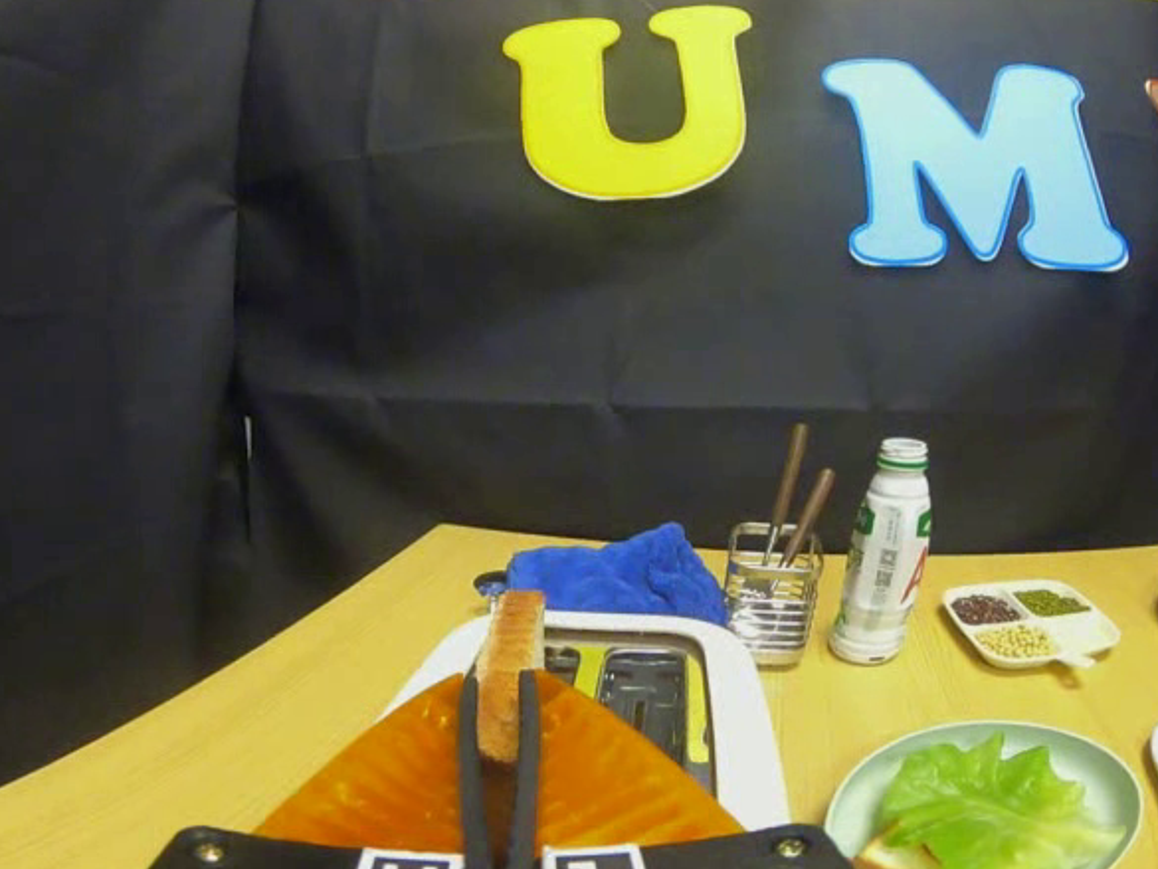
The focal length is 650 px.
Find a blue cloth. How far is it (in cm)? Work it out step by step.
Position in the image: (622, 575)
Edge pixels: (512, 556), (713, 575)
Apparent size = √((713 − 512)² + (575 − 556)²) = 202 px
True size ≈ 16.8 cm
Depth = focal length × true size / apparent size = 650 × 16.8 / 202 = 54.1 cm
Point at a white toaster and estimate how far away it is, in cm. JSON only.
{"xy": [745, 733], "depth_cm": 16.1}
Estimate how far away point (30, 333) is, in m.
0.600
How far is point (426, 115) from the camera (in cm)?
76.6
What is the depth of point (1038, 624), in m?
0.398
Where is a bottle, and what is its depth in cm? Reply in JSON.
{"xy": [883, 553], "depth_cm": 41.0}
